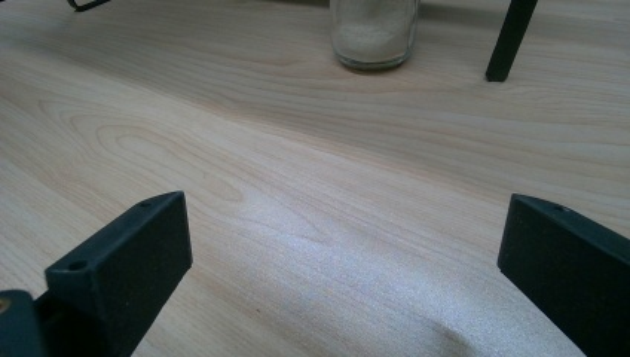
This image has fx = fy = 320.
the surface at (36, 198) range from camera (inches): 10
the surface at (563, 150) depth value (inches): 10
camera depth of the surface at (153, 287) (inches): 3
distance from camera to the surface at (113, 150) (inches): 11
